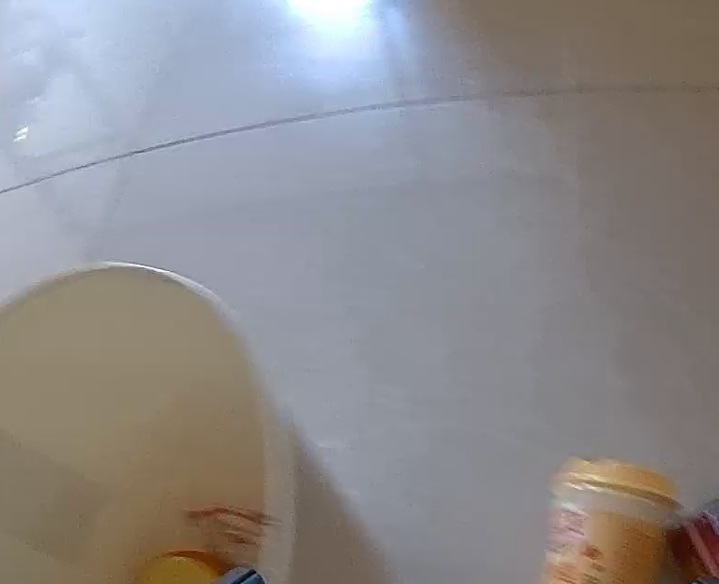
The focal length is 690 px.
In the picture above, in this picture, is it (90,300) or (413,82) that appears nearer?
(90,300)

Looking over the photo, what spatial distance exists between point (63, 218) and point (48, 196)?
61 mm

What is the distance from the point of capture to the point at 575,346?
1.720ft

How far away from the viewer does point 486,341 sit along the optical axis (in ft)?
1.80

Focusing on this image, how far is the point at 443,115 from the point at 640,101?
0.20 m

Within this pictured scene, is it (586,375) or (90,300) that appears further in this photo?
(586,375)

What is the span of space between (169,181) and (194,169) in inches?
1.24

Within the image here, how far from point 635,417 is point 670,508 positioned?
106mm

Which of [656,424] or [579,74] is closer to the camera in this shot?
[656,424]

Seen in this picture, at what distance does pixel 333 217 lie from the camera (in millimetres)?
661

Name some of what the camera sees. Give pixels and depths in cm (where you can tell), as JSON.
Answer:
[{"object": "tiled floor", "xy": [595, 229], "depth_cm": 57.8}, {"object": "yellow paper cup", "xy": [600, 575], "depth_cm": 36.8}, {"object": "white bin", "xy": [315, 489]}]

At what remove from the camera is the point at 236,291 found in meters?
0.65

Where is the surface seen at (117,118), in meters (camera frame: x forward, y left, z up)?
(0.859, 0.322, 0.235)

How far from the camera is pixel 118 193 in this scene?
773mm

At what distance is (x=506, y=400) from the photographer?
515 mm

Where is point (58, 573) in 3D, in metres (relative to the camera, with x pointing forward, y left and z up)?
(0.379, 0.195, -0.164)

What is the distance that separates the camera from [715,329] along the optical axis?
49.9 centimetres

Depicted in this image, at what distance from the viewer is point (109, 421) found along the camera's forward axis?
1.228 feet
